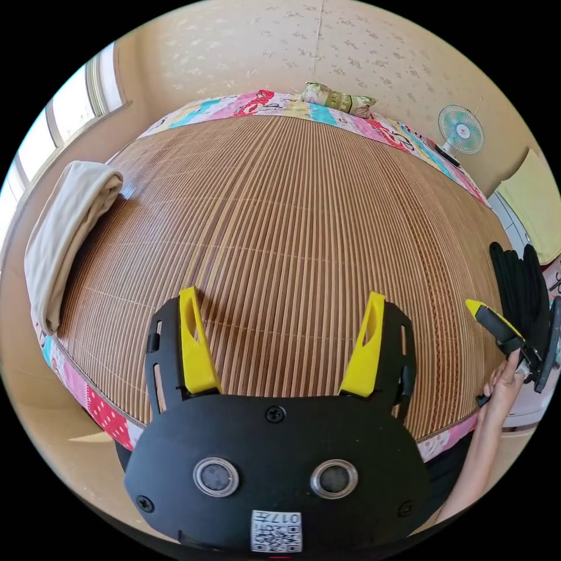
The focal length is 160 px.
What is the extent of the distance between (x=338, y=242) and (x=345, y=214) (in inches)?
2.09

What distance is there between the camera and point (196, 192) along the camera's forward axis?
207 mm

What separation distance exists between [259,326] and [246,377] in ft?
0.145

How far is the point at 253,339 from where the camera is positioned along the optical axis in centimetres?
13.3

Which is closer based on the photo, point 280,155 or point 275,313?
point 275,313

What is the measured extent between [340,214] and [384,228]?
6.5 centimetres

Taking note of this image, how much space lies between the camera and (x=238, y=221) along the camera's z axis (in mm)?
185

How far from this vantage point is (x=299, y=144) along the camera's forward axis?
0.950 ft

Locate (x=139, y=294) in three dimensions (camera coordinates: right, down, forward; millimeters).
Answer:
(-162, 9, 146)

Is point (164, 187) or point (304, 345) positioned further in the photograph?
point (164, 187)

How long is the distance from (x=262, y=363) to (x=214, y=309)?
2.49 inches

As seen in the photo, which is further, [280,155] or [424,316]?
[280,155]

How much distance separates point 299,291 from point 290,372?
7.2cm

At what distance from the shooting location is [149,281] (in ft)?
0.500

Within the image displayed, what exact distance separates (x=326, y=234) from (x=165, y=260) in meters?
0.189

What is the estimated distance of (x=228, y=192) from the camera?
20.7 cm

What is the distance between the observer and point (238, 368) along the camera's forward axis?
123mm

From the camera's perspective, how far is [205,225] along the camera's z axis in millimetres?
181

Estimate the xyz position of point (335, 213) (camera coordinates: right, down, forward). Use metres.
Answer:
(0.068, -0.096, 0.197)

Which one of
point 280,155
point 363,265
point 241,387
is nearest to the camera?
point 241,387

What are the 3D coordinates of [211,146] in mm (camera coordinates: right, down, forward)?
(-166, -324, 280)

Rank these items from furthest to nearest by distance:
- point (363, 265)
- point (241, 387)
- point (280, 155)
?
1. point (280, 155)
2. point (363, 265)
3. point (241, 387)

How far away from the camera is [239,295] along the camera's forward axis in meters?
0.148
